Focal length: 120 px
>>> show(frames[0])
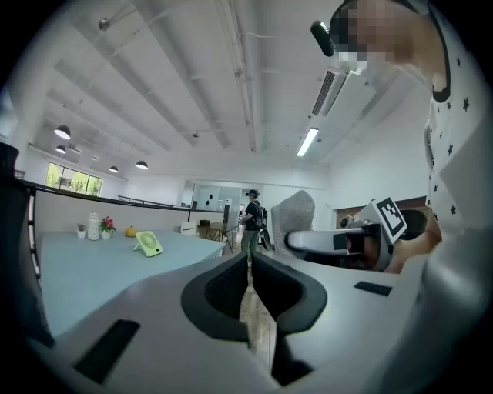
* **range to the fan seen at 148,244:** 52 cm
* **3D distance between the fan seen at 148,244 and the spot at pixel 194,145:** 502 cm
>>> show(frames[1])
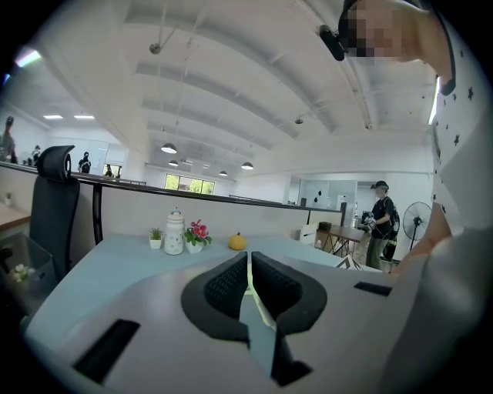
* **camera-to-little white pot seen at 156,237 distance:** 42 cm
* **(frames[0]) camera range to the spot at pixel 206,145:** 453 cm
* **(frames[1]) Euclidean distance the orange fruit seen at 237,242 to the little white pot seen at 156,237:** 39 cm
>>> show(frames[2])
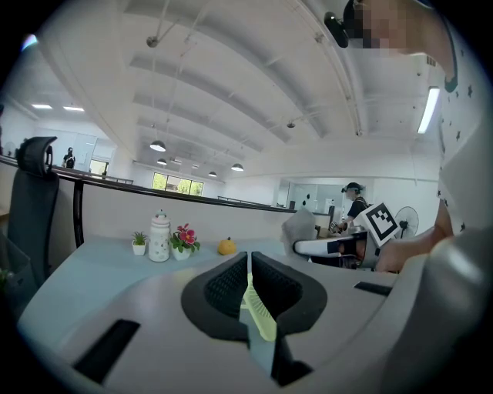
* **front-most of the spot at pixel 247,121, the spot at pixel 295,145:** the spot at pixel 247,121
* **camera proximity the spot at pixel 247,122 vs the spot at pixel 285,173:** the spot at pixel 247,122
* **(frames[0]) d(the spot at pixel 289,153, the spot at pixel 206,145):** 338 cm
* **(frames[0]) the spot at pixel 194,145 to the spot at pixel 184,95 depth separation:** 242 cm
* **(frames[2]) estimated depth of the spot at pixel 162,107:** 264 cm
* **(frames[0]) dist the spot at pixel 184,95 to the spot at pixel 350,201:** 537 cm
